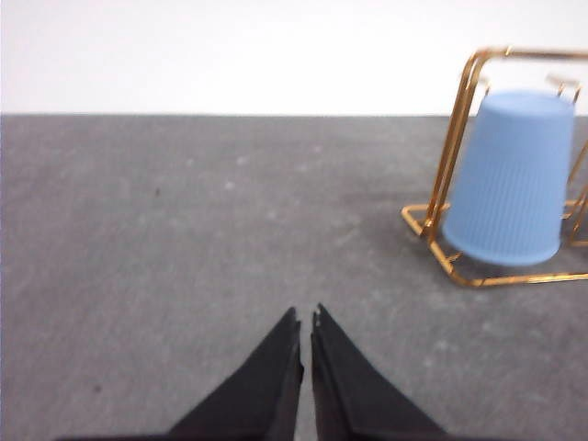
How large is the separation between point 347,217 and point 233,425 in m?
0.368

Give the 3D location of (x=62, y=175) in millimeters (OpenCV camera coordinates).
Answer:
(-278, -50, 478)

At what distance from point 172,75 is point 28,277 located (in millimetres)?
439

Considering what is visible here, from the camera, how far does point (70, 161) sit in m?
0.513

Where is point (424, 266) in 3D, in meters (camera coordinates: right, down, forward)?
(0.104, 0.041, 0.365)

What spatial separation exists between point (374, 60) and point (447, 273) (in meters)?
0.461

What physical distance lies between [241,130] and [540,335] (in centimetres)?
49.0

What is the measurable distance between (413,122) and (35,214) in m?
0.578

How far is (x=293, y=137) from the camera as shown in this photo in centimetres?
63.2

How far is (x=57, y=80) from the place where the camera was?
2.127ft

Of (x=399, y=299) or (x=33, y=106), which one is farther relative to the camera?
(x=33, y=106)

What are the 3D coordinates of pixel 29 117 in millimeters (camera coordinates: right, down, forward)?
(-426, -159, 647)

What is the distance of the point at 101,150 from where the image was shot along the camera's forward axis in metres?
0.548

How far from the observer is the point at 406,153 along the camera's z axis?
1.951 ft

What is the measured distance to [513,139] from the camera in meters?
0.273

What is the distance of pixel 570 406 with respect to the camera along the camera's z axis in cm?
25.2

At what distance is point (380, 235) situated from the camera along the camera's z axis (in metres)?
0.405

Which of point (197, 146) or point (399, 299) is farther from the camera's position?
point (197, 146)

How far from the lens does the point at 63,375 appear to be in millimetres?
251

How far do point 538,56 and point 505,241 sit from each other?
5.57 inches

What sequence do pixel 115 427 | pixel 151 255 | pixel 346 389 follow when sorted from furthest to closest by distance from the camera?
pixel 151 255, pixel 115 427, pixel 346 389

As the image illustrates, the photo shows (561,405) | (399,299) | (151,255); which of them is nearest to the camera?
(561,405)
